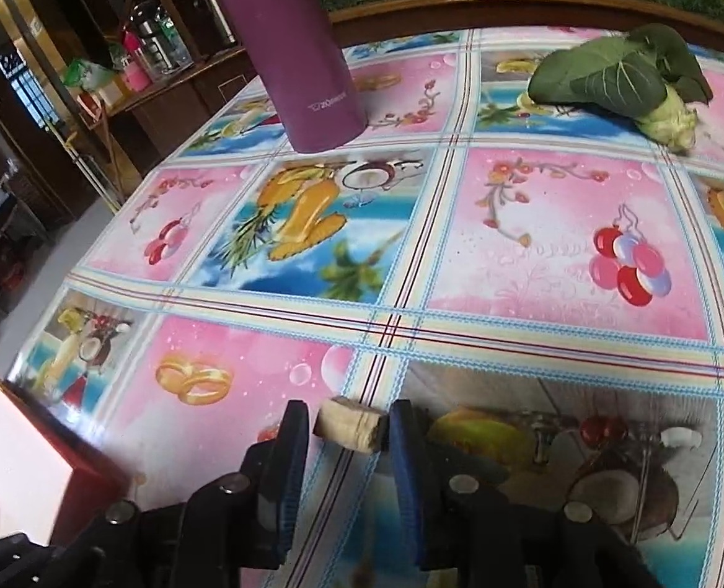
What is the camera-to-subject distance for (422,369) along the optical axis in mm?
138

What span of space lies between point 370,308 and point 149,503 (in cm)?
13.3

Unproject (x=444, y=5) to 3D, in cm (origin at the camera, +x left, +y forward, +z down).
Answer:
(-23.1, 80.2, -78.9)

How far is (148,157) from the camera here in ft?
5.72

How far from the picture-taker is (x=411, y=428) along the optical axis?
10.2 centimetres

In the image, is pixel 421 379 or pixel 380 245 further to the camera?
pixel 380 245

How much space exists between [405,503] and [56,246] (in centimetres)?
385.8

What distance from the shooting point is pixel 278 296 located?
0.607ft

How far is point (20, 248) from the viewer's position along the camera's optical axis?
282.1cm

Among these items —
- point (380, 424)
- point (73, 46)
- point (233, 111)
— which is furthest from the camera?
point (73, 46)

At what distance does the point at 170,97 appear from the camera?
1.16 meters

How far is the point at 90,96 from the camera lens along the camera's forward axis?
51.52 inches

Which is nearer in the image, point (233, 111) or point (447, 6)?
point (233, 111)

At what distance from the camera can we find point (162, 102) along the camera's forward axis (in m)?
1.19

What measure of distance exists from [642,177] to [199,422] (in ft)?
0.87

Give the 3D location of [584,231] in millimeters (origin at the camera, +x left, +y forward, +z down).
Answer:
(-105, 156, -31)

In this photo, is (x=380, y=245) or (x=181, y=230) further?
(x=181, y=230)

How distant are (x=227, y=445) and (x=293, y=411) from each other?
5.2 cm

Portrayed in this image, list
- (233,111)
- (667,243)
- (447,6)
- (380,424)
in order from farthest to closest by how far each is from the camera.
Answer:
(447,6)
(233,111)
(667,243)
(380,424)

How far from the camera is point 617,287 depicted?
133mm

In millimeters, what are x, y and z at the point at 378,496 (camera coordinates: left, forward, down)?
(-6, 113, 66)

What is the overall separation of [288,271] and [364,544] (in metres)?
0.14

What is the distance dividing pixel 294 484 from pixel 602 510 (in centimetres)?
9.3
